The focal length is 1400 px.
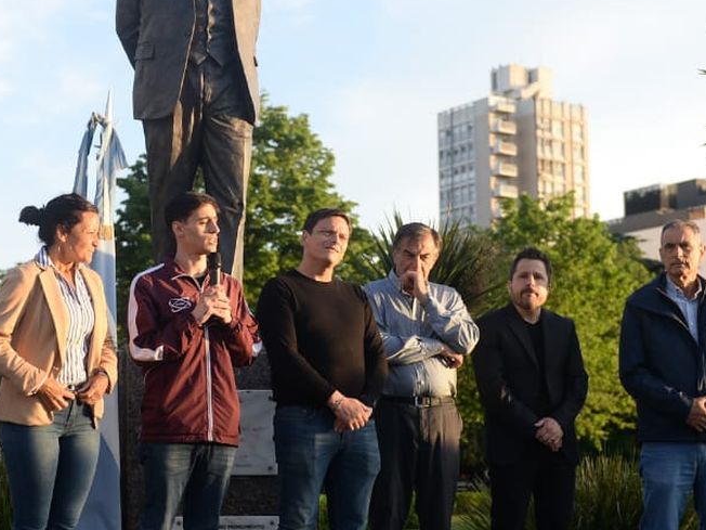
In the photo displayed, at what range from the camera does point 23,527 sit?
5.44 m

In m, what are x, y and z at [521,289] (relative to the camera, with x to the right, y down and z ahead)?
(0.81, 0.12, 6.83)

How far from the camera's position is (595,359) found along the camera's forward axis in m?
37.7

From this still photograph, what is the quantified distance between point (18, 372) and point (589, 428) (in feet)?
107

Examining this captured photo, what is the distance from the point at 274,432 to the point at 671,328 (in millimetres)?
1997

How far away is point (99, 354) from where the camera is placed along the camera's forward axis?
577cm

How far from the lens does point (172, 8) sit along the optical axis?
718 centimetres

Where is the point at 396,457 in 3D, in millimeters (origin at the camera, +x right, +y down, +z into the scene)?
(192, 853, 6214)

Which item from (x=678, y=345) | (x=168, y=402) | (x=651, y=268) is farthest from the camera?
(x=651, y=268)

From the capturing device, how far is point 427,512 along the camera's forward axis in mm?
6280

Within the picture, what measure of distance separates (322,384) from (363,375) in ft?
0.90

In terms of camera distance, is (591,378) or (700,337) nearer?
(700,337)

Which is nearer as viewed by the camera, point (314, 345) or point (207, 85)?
point (314, 345)

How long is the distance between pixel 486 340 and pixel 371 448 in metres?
1.11

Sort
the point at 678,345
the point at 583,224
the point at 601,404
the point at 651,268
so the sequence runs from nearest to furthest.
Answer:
the point at 678,345
the point at 601,404
the point at 583,224
the point at 651,268

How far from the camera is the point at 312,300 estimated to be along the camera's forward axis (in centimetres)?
590

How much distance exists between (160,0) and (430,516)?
298cm

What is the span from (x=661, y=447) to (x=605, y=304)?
117 ft

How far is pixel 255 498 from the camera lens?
6.64m

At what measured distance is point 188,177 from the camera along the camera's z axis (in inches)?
286

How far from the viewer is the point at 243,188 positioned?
726 cm

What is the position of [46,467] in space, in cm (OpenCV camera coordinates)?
(-120, 79, 541)

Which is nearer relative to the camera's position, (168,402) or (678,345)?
(168,402)
